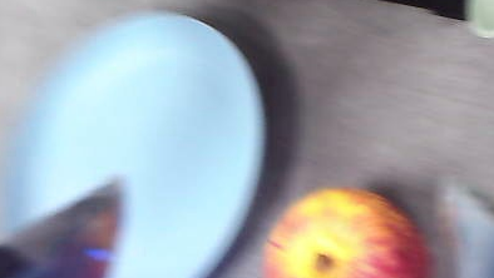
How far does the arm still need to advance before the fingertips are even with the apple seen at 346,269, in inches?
3.1in

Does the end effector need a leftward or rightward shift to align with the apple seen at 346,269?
right

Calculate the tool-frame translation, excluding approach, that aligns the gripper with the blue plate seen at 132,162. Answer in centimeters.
10.3cm to the left / 11.3cm down

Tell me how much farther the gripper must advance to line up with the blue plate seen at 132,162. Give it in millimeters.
219mm

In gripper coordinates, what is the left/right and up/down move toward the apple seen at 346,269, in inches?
1.0in to the right / 3.4in down

